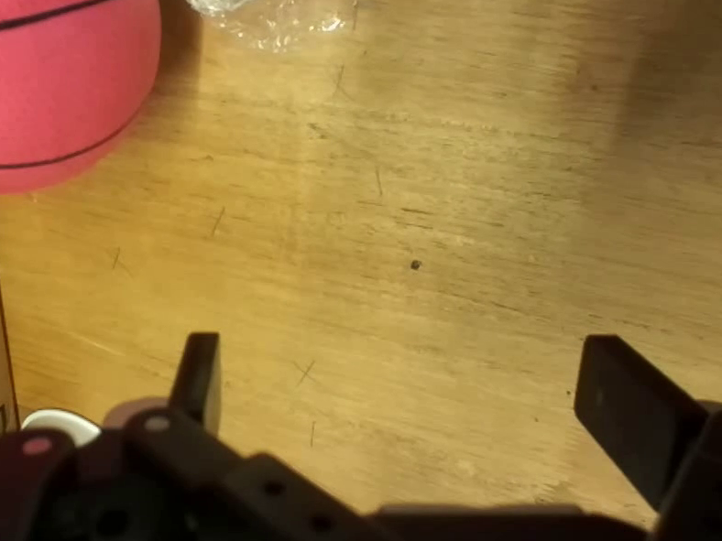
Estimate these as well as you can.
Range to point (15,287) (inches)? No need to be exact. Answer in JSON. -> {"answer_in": 14}
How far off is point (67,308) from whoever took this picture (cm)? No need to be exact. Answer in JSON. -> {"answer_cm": 36}
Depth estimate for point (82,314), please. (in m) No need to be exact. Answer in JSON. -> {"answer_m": 0.35}
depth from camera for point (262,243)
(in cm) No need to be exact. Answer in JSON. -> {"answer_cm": 30}
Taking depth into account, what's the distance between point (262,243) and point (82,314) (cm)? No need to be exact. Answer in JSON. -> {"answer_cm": 13}
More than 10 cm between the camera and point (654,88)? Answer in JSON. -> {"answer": true}
